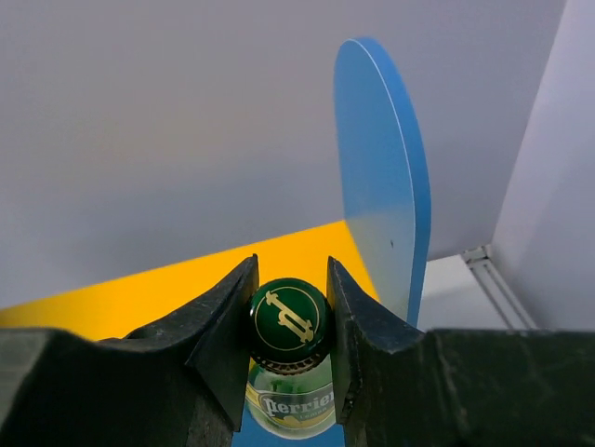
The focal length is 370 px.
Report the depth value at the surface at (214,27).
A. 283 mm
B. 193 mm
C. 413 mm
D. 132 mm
C. 413 mm
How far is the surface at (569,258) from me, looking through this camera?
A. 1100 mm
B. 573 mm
B. 573 mm
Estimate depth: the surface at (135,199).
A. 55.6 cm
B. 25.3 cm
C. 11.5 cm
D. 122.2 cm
A. 55.6 cm
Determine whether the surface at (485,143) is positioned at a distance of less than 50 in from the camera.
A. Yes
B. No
A. Yes
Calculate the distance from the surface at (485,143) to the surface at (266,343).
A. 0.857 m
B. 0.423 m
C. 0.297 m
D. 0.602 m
D. 0.602 m
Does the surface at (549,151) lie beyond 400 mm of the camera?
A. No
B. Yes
B. Yes
